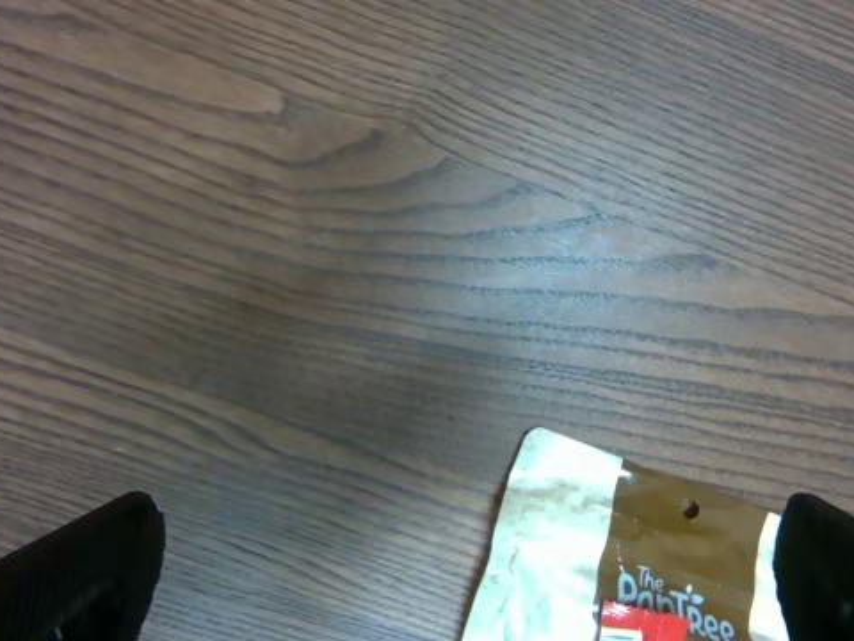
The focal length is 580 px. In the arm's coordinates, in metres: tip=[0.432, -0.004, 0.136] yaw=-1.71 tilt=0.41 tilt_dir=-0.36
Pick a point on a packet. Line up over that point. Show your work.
Packet: pixel (623, 535)
Spot straight below the gripper: (427, 383)
Offset right in the picture ≈ 0.080 m
Offset up in the picture ≈ -0.061 m
Picture right, in the arm's axes = (cos(yaw), sin(yaw)) = (cos(-1.71), sin(-1.71)) = (-0.139, -0.990)
Picture up, in the arm's axes = (-sin(yaw), cos(yaw)) = (0.990, -0.139)
Move = offset right × picture right + offset up × picture up = 0.080 × (-0.139, -0.990) + (-0.061) × (0.990, -0.139) = (-0.072, -0.071) m
Goal = tip + move = (0.432, -0.004) + (-0.072, -0.071) = (0.360, -0.075) m
Length of the move = √((-0.072)² + (-0.071)²) = 0.101 m
Lined up before moving (within 0.02 m)? 0.101 ≥ 0.02, so no
